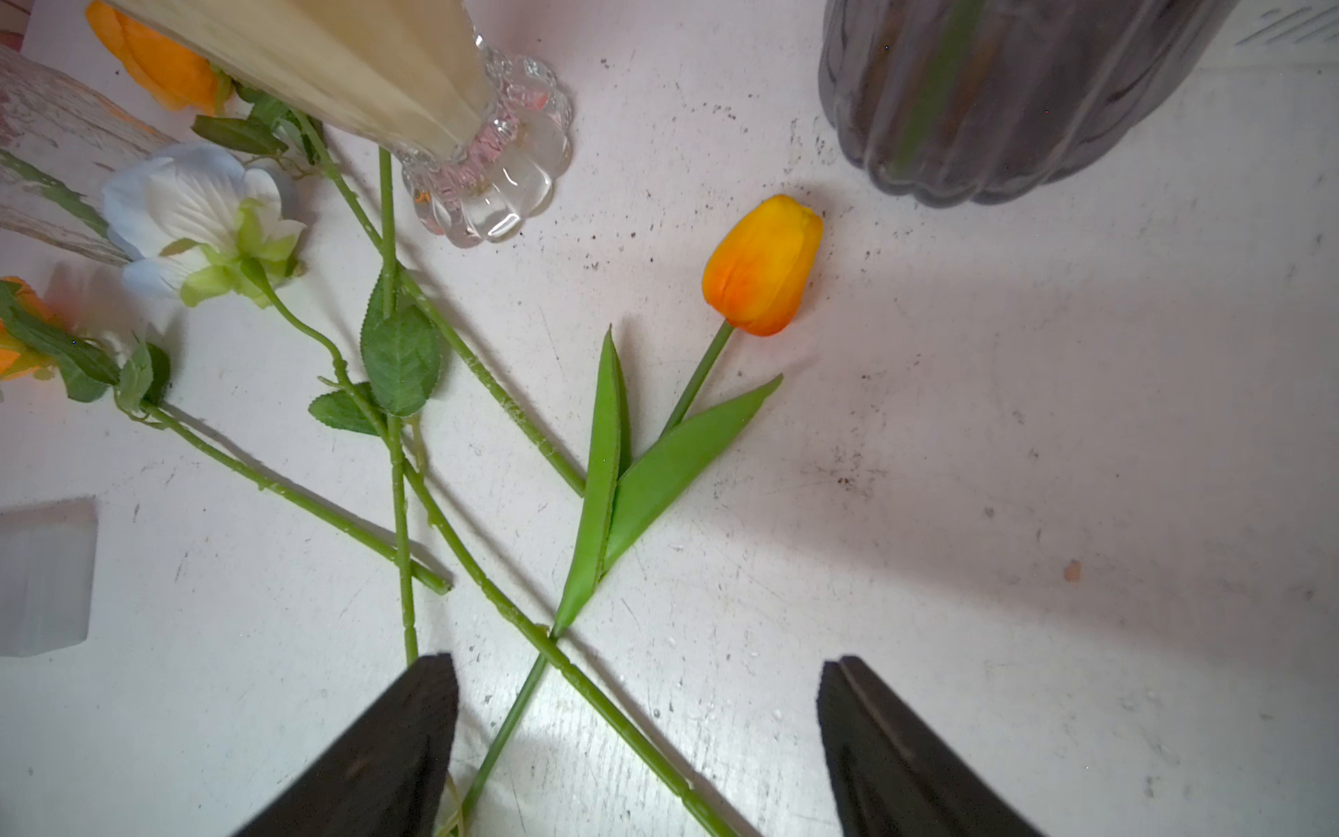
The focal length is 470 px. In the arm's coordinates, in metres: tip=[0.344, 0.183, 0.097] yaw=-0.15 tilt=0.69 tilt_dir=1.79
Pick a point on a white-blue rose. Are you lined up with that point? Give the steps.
White-blue rose: at (192, 210)
Where the gripper would land if it went straight down: (717, 601)
Gap right in the picture ≈ -0.245 m
Gap up in the picture ≈ 0.164 m
Picture right, in the arm's axes = (cos(yaw), sin(yaw)) = (cos(-0.15), sin(-0.15)) = (0.989, -0.149)
Picture up, in the arm's axes = (-sin(yaw), cos(yaw)) = (0.149, 0.989)
Move = gap right * picture right + gap up * picture up = -0.245 * (0.989, -0.149) + 0.164 * (0.149, 0.989) = (-0.218, 0.199) m
Target = tip + move = (0.344, 0.183) + (-0.218, 0.199) = (0.126, 0.382) m
Length of the move = sqrt((-0.218)^2 + 0.199^2) = 0.295 m
Lined up (within 0.02 m)? 0.295 >= 0.02, so no
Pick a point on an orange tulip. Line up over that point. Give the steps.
Orange tulip: at (760, 266)
Where the gripper would land if it went straight down: (717, 601)
Gap right in the picture ≈ 0.022 m
Gap up in the picture ≈ 0.109 m
Picture right, in the arm's axes = (cos(yaw), sin(yaw)) = (cos(-0.15), sin(-0.15)) = (0.989, -0.149)
Picture up, in the arm's axes = (-sin(yaw), cos(yaw)) = (0.149, 0.989)
Move = gap right * picture right + gap up * picture up = 0.022 * (0.989, -0.149) + 0.109 * (0.149, 0.989) = (0.038, 0.105) m
Target = tip + move = (0.344, 0.183) + (0.038, 0.105) = (0.382, 0.288) m
Length of the move = sqrt(0.038^2 + 0.105^2) = 0.112 m
Lined up already (within 0.02 m)? 0.112 >= 0.02, so no
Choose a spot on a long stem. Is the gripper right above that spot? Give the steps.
Long stem: at (429, 579)
Where the gripper would land if it went straight down: (717, 601)
Gap right in the picture ≈ -0.130 m
Gap up in the picture ≈ 0.003 m
Picture right, in the arm's axes = (cos(yaw), sin(yaw)) = (cos(-0.15), sin(-0.15)) = (0.989, -0.149)
Picture up, in the arm's axes = (-sin(yaw), cos(yaw)) = (0.149, 0.989)
Move = gap right * picture right + gap up * picture up = -0.130 * (0.989, -0.149) + 0.003 * (0.149, 0.989) = (-0.128, 0.022) m
Target = tip + move = (0.344, 0.183) + (-0.128, 0.022) = (0.216, 0.205) m
Length of the move = sqrt((-0.128)^2 + 0.022^2) = 0.130 m
Lined up (within 0.02 m)? 0.130 >= 0.02, so no
